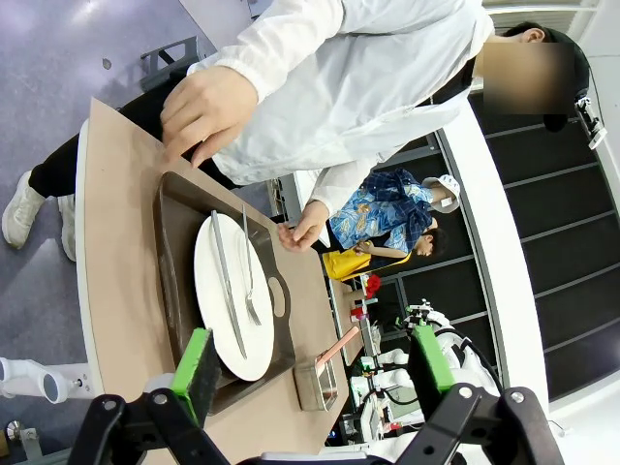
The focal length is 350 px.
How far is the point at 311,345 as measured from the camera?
0.940 metres

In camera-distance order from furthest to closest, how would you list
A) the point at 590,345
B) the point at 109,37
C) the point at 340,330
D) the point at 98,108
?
the point at 590,345
the point at 340,330
the point at 109,37
the point at 98,108

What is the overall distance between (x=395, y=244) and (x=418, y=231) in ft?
0.523

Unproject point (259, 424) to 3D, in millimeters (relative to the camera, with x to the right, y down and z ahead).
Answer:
(-78, 294, 497)

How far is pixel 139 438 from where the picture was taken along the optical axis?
0.085 meters

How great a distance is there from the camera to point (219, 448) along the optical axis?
37.6 centimetres

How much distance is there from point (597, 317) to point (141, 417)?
537.1cm

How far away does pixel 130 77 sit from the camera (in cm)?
177.1

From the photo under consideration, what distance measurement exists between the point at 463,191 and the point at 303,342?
416.2cm

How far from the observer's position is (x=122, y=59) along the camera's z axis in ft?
5.592

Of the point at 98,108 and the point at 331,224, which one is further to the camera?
the point at 331,224

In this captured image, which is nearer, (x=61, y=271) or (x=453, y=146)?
(x=61, y=271)

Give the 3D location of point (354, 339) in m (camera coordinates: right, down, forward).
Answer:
(0.345, 0.781, 2.614)

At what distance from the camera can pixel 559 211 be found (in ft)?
12.741

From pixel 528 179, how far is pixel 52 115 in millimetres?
4989

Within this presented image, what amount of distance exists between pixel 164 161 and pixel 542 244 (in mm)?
4764

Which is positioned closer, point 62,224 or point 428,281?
point 62,224

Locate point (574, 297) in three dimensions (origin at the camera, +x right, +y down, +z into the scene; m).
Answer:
(3.532, 0.799, 3.696)

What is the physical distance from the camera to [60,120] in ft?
3.898

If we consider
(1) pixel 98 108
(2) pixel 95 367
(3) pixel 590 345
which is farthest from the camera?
(3) pixel 590 345

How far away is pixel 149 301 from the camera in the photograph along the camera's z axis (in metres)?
0.344

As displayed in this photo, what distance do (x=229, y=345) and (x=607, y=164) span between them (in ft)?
18.205

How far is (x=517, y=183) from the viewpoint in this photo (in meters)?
4.113
